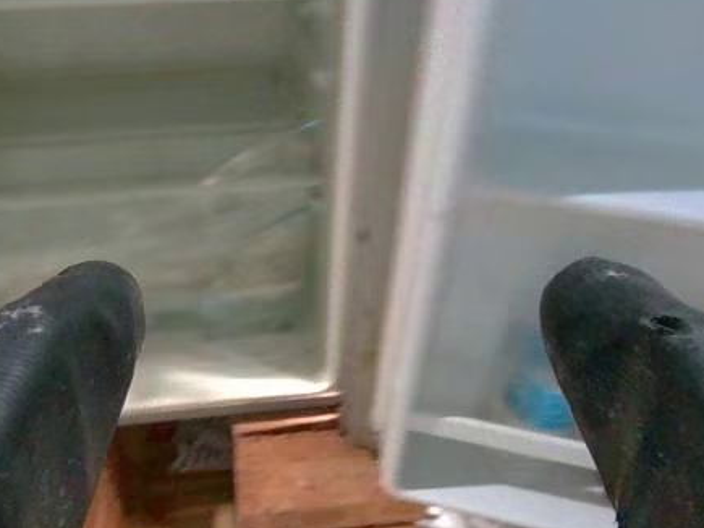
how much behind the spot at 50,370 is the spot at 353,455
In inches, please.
25.7 inches.
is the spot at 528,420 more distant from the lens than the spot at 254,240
Nope.
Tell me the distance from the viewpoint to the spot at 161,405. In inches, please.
27.3 inches.
